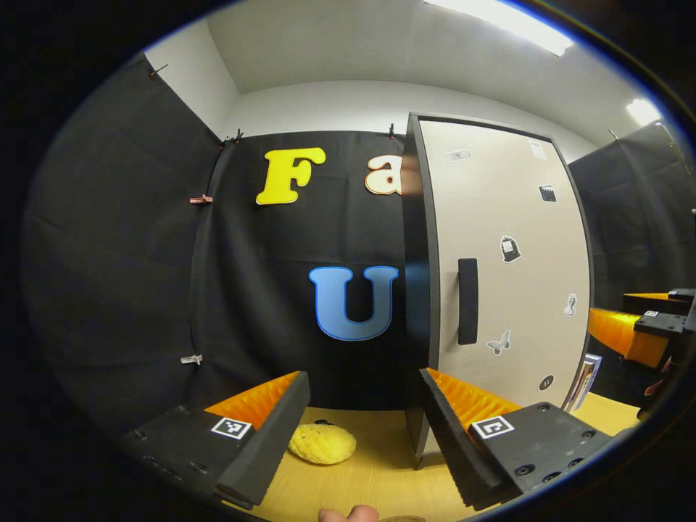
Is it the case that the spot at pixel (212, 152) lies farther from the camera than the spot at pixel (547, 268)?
Yes.
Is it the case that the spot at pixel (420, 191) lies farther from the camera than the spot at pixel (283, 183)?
No.
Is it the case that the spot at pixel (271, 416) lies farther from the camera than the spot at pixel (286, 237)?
No.
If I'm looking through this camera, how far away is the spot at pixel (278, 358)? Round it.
0.79 metres.
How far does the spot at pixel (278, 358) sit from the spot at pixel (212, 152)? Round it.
1.08 metres.
